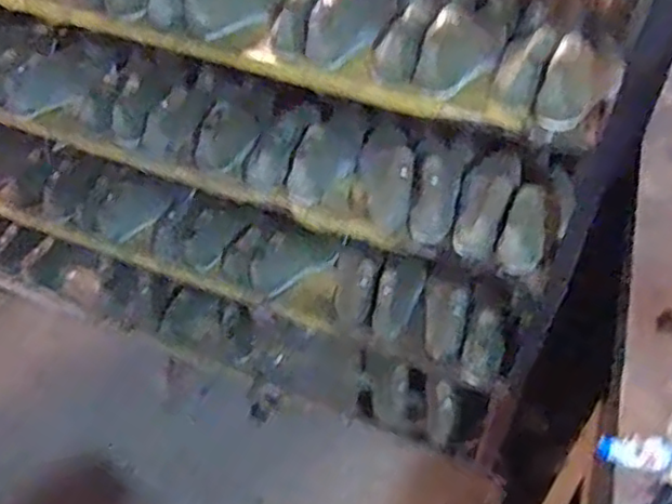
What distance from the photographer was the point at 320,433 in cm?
140.5

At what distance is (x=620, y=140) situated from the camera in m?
1.106

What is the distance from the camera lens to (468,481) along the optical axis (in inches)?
51.84

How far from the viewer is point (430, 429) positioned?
134.7cm

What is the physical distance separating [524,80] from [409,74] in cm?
14.4

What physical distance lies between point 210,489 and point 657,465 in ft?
2.995

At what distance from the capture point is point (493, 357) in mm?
1155

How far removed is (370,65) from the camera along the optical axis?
94.8 cm

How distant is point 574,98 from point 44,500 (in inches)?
43.44

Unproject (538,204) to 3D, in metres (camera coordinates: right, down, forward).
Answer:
(0.279, -0.070, 1.043)

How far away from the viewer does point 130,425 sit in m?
1.430

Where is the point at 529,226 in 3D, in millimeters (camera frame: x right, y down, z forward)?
(264, -39, 1033)

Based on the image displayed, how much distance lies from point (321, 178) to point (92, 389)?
723 millimetres

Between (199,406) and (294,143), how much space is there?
0.624m

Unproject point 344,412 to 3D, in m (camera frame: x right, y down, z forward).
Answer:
(0.009, 0.299, 1.404)

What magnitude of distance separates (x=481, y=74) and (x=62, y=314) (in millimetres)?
1063

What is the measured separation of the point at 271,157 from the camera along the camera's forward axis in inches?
43.07

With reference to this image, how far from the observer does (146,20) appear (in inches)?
39.43
